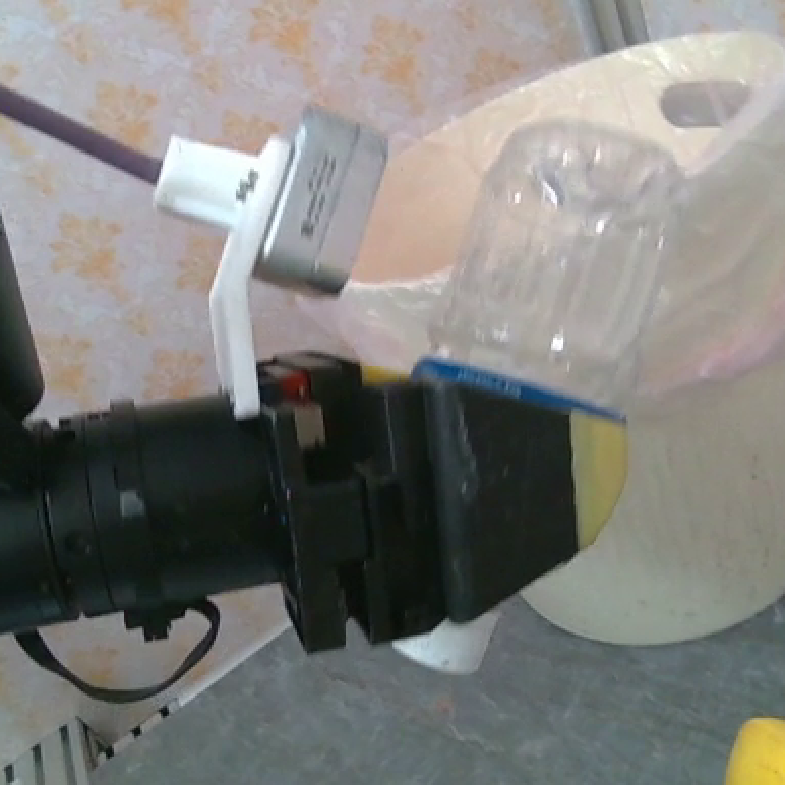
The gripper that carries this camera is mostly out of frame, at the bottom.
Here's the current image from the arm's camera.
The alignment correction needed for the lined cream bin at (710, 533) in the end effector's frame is 8.4 inches to the right and 6.3 inches down.
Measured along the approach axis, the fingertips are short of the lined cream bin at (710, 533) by 12.3 inches.
